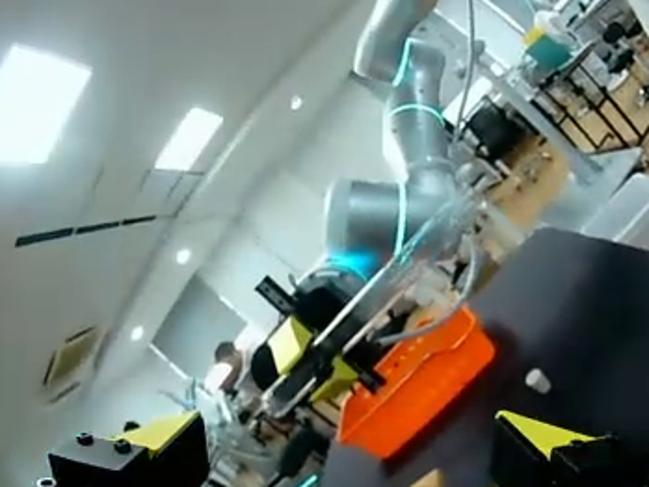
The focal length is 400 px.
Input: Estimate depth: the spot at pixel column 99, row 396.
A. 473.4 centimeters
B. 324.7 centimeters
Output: A. 473.4 centimeters
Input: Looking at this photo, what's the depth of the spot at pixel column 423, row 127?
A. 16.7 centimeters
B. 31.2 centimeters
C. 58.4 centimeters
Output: C. 58.4 centimeters
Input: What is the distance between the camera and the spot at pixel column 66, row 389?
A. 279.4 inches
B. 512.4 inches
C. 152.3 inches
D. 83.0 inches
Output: C. 152.3 inches
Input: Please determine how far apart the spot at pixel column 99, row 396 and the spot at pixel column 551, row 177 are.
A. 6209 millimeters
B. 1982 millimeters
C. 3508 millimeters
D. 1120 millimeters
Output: A. 6209 millimeters
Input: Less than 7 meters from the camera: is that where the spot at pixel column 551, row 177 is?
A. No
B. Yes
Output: B. Yes
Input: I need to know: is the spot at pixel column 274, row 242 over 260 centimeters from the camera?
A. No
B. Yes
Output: B. Yes
